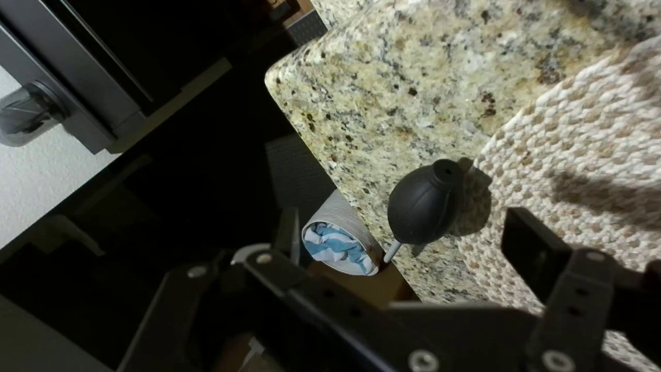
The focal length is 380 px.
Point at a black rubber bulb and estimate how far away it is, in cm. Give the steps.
Position in the image: (423, 206)
Edges: (388, 201), (455, 217)
Span in pixels = √((455 - 388)² + (217 - 201)²) = 69 px
Actual span ≈ 4.9 cm
Depth = focal length × actual span / span in pixels = 380 × 4.9 / 69 = 27.0 cm
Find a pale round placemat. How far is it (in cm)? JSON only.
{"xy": [583, 150], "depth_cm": 22.7}
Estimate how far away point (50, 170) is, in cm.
118.3
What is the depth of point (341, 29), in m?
0.265
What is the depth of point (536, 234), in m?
0.135
